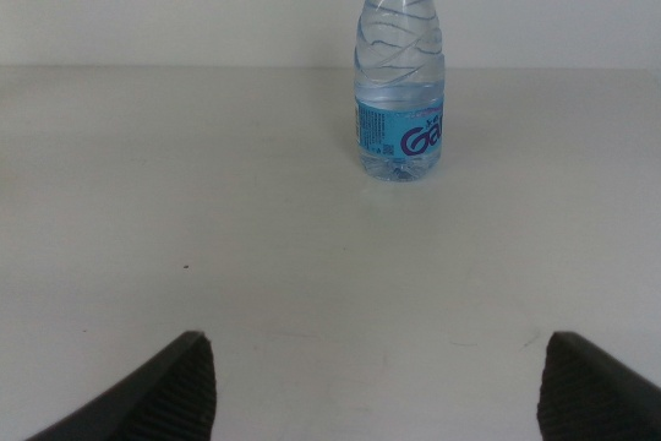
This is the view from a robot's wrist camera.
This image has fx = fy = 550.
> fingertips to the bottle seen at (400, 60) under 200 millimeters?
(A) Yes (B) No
B
